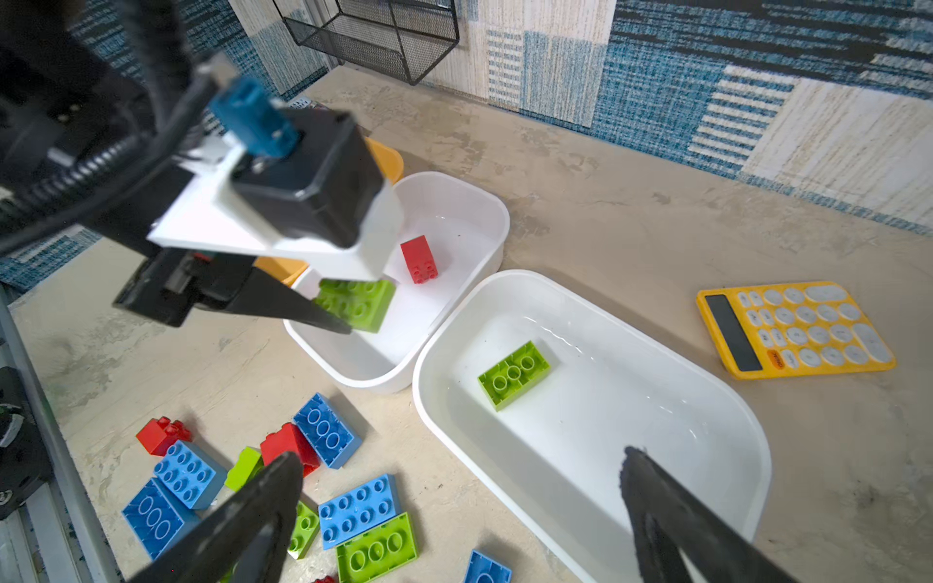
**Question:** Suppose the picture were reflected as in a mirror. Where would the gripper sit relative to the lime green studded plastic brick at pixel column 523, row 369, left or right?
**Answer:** right

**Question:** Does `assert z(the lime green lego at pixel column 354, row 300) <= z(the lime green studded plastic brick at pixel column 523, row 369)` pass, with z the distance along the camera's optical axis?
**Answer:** yes

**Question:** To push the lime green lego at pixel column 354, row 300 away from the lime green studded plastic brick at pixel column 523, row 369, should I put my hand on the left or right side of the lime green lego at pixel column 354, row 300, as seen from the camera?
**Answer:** right

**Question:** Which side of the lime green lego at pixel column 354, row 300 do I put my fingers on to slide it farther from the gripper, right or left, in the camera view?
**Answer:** right

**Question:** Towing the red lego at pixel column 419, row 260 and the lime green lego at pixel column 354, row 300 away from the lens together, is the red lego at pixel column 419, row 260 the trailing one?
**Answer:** no

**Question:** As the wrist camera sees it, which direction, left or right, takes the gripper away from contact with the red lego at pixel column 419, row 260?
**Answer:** right

